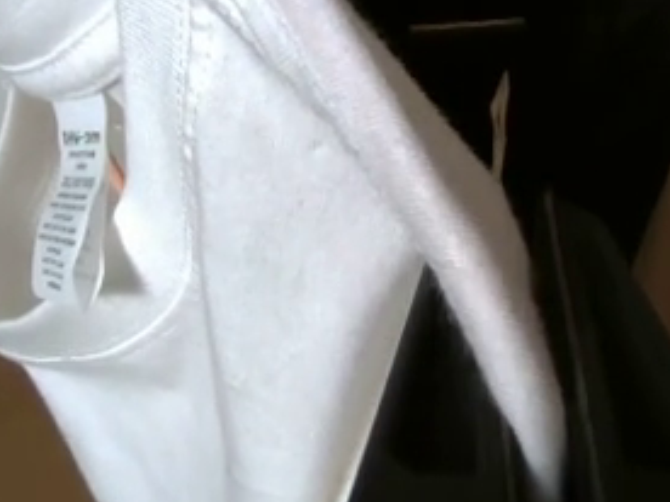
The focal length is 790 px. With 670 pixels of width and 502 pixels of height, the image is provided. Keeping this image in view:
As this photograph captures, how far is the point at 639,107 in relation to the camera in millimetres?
728

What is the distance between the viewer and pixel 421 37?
629mm

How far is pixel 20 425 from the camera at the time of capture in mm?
1647

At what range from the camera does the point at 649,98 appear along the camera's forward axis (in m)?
0.737
